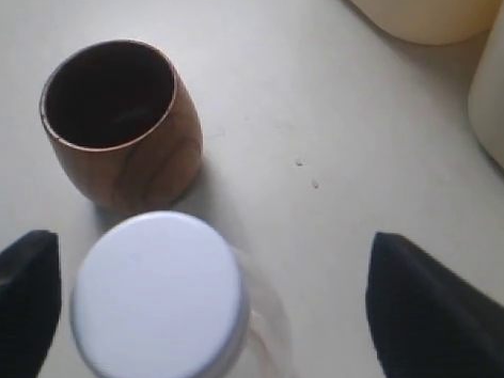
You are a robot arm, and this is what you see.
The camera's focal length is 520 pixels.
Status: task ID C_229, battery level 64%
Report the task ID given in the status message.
The task ID is C_229.
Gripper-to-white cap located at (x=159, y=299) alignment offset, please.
12 millimeters to the left, then 2 millimeters down
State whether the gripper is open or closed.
It is open
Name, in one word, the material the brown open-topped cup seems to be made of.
Wood
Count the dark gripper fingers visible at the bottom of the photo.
Two fingers
